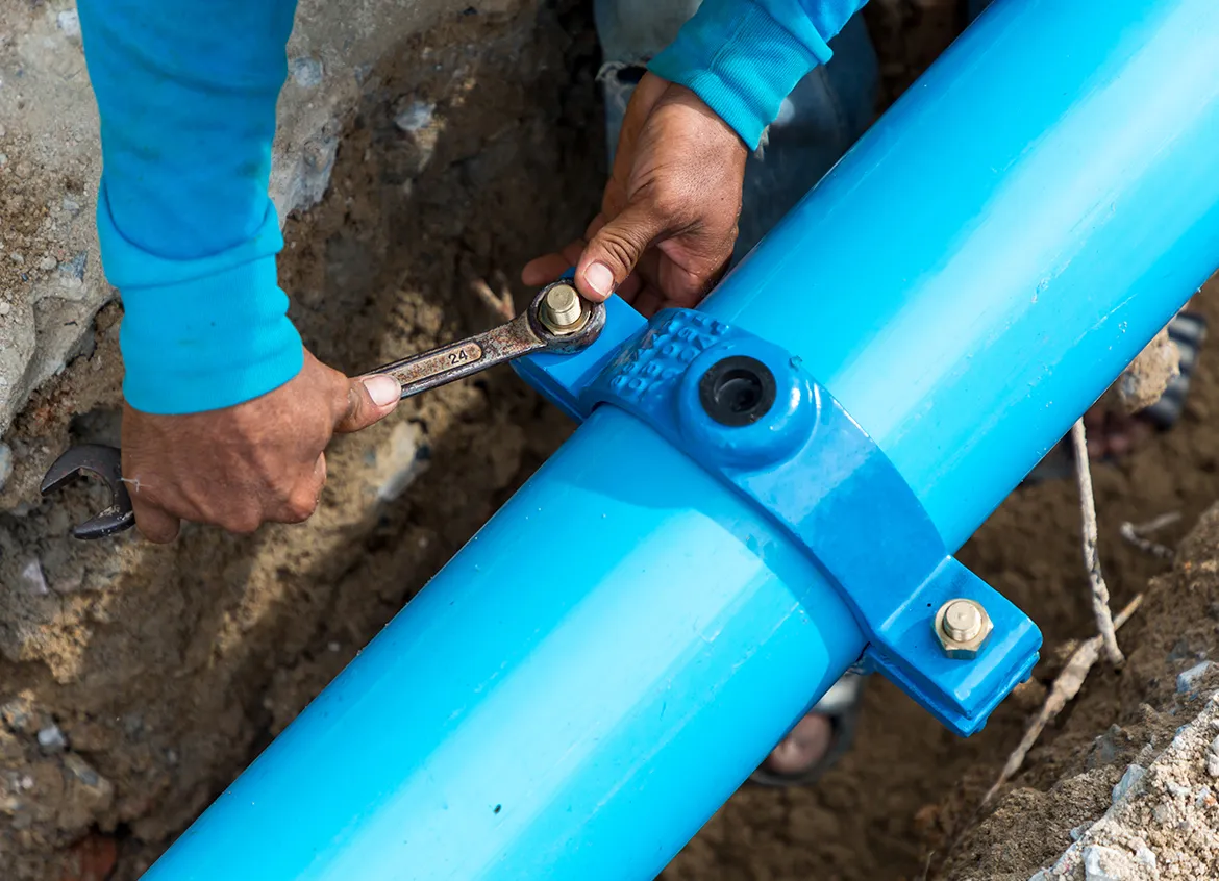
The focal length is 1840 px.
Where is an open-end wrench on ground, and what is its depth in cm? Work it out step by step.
Location: (417, 374)
Opposite edges: (42, 492), (602, 306)
Apparent span = √((602 - 42)² + (492 - 306)²) = 590 px
Actual span ≈ 29.0 cm
Distance = focal length · actual span / apparent span = 1840 · 29.0 / 590 = 90.4 cm
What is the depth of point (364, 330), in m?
1.111
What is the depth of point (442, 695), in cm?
81.1
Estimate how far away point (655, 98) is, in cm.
96.4
